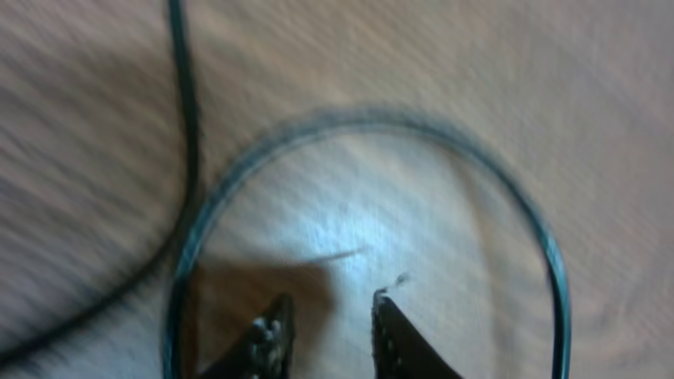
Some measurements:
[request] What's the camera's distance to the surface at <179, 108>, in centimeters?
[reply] 10.5 centimeters.
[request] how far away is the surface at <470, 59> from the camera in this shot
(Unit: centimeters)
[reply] 13.3 centimeters.
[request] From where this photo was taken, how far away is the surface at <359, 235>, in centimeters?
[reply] 11.8 centimeters.
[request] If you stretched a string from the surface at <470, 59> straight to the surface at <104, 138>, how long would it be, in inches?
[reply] 5.1 inches.
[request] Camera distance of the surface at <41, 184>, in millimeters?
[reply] 95 millimeters.
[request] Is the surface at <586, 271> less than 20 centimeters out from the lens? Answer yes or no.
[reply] Yes.
